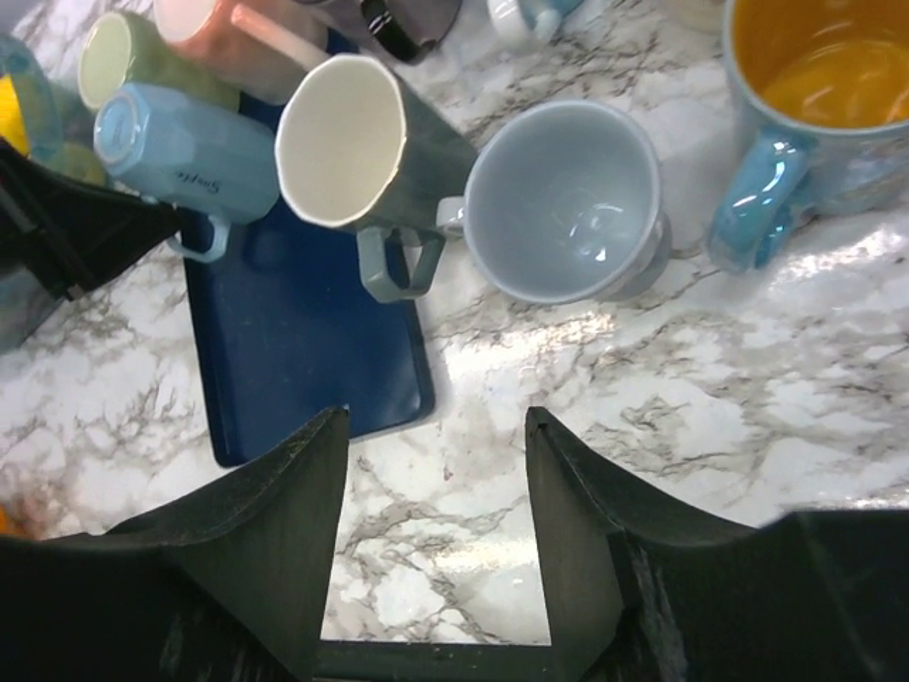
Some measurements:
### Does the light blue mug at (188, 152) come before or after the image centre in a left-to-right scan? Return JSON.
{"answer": "before"}

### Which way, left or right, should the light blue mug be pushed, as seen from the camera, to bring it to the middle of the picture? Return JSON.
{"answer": "right"}

